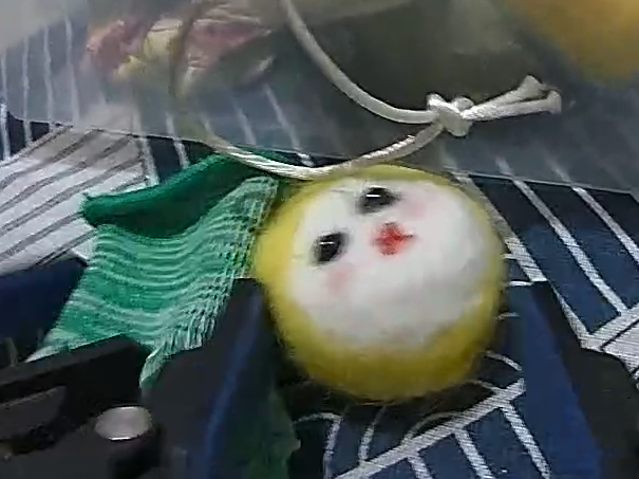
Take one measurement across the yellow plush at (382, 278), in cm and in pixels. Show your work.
Actual size ≈ 4.2 cm
Endpoints: (353, 173), (416, 396)
Size in the image = sqrt((416 - 353)^2 + (396 - 173)^2) = 232 px
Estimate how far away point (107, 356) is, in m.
0.113
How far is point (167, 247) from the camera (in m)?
0.138
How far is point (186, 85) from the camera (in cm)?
15.8
